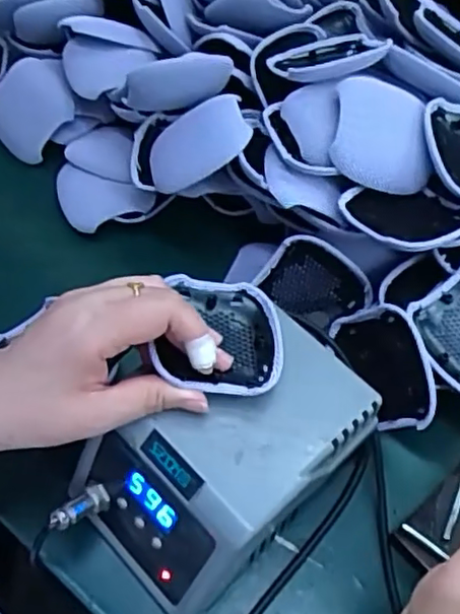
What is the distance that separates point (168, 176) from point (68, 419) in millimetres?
210

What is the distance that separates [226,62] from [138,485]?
30.3 centimetres

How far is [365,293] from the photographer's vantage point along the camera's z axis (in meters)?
0.457

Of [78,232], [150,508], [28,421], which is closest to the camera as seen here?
[28,421]

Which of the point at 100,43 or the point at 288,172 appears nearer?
the point at 288,172

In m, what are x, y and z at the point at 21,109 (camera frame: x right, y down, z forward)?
(-0.183, -0.174, 0.568)

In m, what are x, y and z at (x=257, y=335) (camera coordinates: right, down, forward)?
(0.016, 0.017, 0.386)

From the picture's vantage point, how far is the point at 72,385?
0.319 m

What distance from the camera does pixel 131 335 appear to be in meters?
0.322

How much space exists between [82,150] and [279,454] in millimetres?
321

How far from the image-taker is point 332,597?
39.3 cm

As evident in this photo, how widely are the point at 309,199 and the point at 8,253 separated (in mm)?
243

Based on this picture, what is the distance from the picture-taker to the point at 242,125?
459 millimetres

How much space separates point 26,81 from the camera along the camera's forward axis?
57.0cm

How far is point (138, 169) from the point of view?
0.497 meters

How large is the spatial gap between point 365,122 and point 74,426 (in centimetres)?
28.3

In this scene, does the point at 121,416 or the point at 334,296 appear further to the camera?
the point at 334,296

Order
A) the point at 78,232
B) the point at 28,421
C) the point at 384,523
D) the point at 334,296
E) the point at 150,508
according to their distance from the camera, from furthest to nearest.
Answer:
the point at 78,232 > the point at 334,296 > the point at 384,523 > the point at 150,508 > the point at 28,421

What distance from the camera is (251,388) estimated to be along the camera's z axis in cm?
35.3

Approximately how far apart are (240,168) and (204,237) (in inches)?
3.22

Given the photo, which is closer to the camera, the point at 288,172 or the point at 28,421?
the point at 28,421

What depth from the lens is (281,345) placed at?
37.9 centimetres

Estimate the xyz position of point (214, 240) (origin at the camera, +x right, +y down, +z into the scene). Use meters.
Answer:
(-0.012, -0.054, 0.517)
